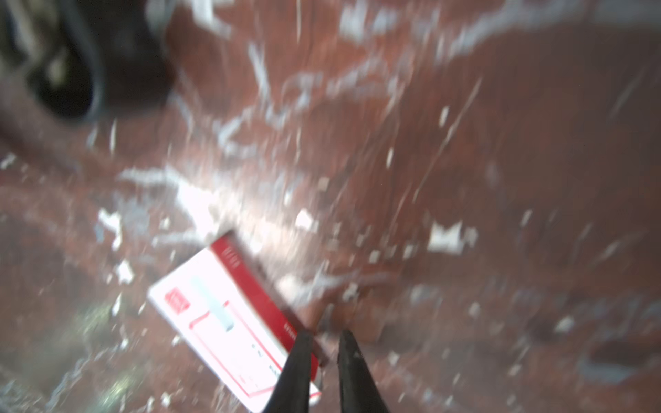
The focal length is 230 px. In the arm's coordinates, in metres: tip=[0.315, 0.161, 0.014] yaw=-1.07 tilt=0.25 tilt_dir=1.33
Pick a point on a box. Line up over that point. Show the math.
Box: pixel (212, 298)
Spot straight below the gripper: (322, 327)
Error right in the picture: about -0.043 m
Error up in the picture: about 0.015 m
Picture right, in the arm's axes = (cos(yaw), sin(yaw)) = (cos(-1.07), sin(-1.07)) = (0.480, -0.877)
Picture up, in the arm's axes = (-sin(yaw), cos(yaw)) = (0.877, 0.480)
Move = error right * picture right + error up * picture up = -0.043 * (0.480, -0.877) + 0.015 * (0.877, 0.480) = (-0.007, 0.045) m
Goal = tip + move = (0.315, 0.161) + (-0.007, 0.045) = (0.308, 0.206) m
Distance to move = sqrt((-0.007)^2 + 0.045^2) = 0.046 m
Lined up to begin with (within 0.02 m)? 0.046 >= 0.02, so no
